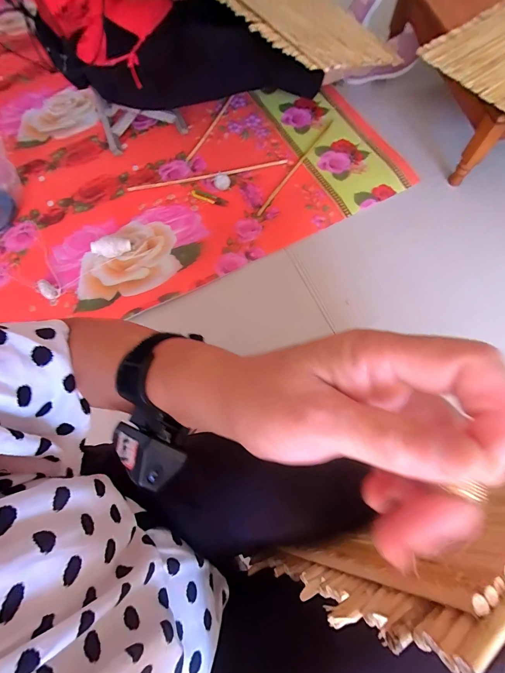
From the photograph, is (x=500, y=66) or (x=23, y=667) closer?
(x=23, y=667)

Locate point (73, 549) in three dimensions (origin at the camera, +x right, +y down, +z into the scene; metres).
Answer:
(-0.125, 0.148, 0.213)

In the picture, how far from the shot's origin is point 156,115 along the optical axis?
1005 millimetres

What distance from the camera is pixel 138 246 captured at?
903 millimetres

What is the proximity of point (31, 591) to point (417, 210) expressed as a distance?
1161 mm

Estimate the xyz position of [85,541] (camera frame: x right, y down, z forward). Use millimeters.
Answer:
(-123, 150, 224)

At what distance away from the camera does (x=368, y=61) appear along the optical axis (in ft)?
2.83

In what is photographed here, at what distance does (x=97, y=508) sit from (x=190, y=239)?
82.3 cm

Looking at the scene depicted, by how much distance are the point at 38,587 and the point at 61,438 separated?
11.7 centimetres

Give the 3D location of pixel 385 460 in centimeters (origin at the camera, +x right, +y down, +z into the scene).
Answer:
(4.7, 4.4, 10.7)

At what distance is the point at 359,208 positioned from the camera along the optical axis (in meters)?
0.93

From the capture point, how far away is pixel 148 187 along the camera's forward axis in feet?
3.35

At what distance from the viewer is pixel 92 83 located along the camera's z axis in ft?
2.76

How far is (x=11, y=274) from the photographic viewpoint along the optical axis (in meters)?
0.87

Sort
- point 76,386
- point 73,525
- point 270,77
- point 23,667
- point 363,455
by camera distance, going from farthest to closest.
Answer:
point 270,77 > point 76,386 > point 73,525 > point 23,667 > point 363,455

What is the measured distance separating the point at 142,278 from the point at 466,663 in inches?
35.20

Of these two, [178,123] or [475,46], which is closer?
[475,46]

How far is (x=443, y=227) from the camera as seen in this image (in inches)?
39.03

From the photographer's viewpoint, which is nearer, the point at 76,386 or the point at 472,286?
the point at 76,386

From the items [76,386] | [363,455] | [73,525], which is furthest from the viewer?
[76,386]

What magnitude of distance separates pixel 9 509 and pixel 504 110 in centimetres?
109.0

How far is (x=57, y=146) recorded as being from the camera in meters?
1.03

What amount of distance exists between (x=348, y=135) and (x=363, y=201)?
298 millimetres
